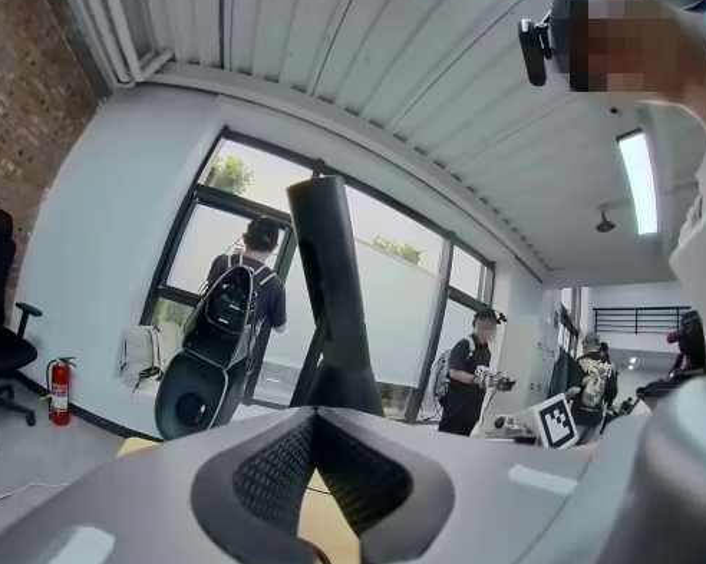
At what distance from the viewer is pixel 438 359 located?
2217 mm

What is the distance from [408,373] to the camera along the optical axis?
83.78 inches

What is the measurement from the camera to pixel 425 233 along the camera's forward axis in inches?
95.39

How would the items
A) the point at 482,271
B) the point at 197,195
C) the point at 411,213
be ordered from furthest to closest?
the point at 482,271
the point at 411,213
the point at 197,195

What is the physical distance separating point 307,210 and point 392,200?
2.272 m

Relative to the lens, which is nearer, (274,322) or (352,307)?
(352,307)

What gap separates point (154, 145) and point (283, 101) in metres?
1.036

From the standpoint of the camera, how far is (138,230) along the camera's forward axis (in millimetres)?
956

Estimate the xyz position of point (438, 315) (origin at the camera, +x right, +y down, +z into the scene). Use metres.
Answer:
(0.926, 0.344, 2.303)

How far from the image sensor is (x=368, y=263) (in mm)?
2025

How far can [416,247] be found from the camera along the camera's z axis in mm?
2341

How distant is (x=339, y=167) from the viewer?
1.937 metres

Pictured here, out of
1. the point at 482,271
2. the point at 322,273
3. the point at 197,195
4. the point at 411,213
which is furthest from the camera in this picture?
the point at 482,271

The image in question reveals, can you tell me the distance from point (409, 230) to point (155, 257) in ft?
7.647

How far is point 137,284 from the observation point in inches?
37.60

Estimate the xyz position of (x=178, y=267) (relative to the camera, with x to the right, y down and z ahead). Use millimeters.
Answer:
(-1300, -134, 1305)

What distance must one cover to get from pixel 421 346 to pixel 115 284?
266.5 cm

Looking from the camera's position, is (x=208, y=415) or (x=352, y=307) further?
(x=208, y=415)

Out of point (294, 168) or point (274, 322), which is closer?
point (274, 322)

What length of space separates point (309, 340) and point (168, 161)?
174.5 centimetres

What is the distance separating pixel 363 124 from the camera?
1670mm

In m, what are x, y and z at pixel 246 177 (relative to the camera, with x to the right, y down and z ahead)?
(-0.887, -0.932, 1.634)

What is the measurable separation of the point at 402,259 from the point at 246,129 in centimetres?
191.3
